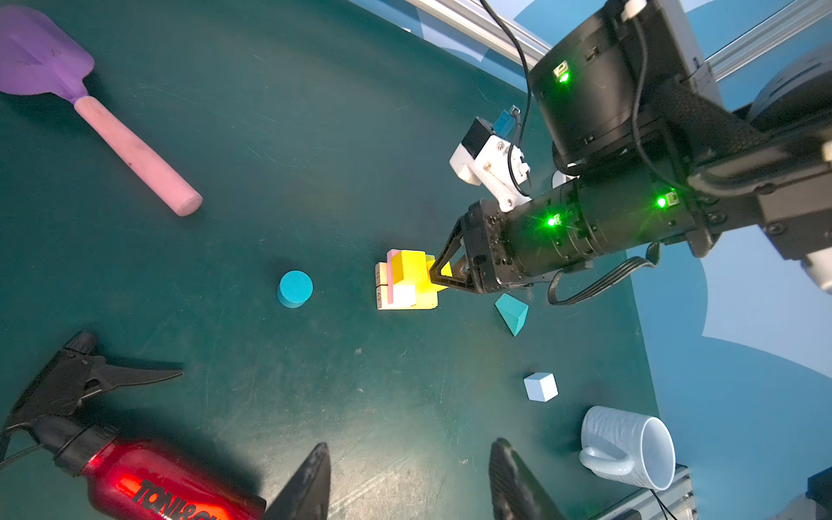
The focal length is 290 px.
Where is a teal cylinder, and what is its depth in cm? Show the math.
Location: (295, 288)
Edge pixels: (280, 282), (310, 297)
Size in pixels = √((310 − 280)² + (297 − 282)²) = 34 px
Physical size ≈ 3.0 cm
Depth = focal length × physical size / size in pixels = 290 × 3.0 / 34 = 25.6 cm
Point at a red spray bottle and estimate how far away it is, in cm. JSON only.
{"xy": [157, 486], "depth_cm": 20.1}
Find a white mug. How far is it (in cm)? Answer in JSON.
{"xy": [631, 445], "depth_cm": 40.7}
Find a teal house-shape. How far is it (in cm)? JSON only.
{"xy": [512, 313], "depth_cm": 42.6}
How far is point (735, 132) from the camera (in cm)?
13.4
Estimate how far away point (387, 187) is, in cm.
38.6
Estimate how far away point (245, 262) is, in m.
0.290
